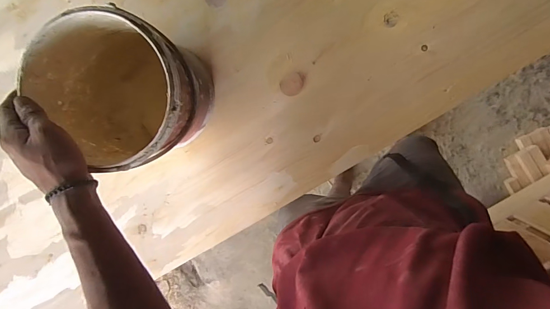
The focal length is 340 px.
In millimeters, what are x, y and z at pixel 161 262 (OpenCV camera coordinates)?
(-198, 188, 608)

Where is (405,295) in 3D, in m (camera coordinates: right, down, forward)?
(0.108, 0.116, 0.286)

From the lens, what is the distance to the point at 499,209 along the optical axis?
1.219 metres

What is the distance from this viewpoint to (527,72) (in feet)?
4.147

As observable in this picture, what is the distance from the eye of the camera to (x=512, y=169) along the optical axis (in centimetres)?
130.8

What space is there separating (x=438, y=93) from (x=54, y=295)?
74.4cm

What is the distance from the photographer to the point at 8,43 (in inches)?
22.43

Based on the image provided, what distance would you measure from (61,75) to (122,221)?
26.6cm

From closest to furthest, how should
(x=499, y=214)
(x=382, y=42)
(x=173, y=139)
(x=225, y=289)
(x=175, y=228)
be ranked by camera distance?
(x=173, y=139) → (x=382, y=42) → (x=175, y=228) → (x=499, y=214) → (x=225, y=289)

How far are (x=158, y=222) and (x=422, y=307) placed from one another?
1.484 ft

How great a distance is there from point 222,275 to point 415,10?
1.277 meters

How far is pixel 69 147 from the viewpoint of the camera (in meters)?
0.369

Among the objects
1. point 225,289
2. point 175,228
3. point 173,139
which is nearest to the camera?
point 173,139

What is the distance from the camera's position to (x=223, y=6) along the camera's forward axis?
54.0 centimetres

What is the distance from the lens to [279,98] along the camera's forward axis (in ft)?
1.796

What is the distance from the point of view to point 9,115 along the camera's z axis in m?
0.369

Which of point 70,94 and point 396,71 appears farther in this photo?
point 396,71

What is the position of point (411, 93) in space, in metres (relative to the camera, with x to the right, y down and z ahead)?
(0.219, -0.099, 0.534)

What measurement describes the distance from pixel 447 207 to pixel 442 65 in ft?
0.729

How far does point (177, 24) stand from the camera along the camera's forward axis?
54.3cm

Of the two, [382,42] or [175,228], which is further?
[175,228]

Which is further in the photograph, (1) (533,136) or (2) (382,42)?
(1) (533,136)

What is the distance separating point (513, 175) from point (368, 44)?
1.128 meters
